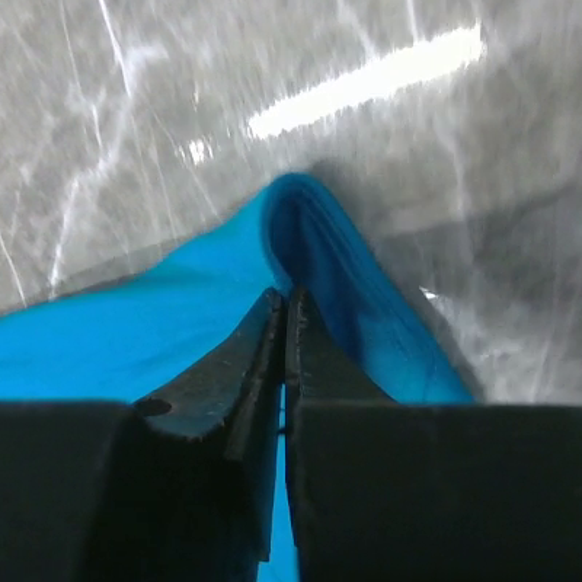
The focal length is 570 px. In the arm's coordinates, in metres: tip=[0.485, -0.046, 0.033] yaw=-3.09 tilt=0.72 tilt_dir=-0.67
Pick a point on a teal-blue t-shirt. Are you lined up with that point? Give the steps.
Teal-blue t-shirt: pixel (122, 328)
Going straight down, the gripper lands at: (319, 277)
Error right in the image ≈ -0.092 m
Error up in the image ≈ -0.050 m
Image right, in the arm's axes = (cos(yaw), sin(yaw)) = (cos(-3.09), sin(-3.09)) = (-0.999, -0.052)
Image up, in the arm's axes = (-sin(yaw), cos(yaw)) = (0.052, -0.999)
Move = error right × image right + error up × image up = -0.092 × (-0.999, -0.052) + (-0.050) × (0.052, -0.999) = (0.089, 0.055) m
Goal = tip + move = (0.485, -0.046) + (0.089, 0.055) = (0.574, 0.009) m
Distance to move = √(0.089² + 0.055²) = 0.105 m
Lined up (within 0.02 m)? 0.105 ≥ 0.02, so no
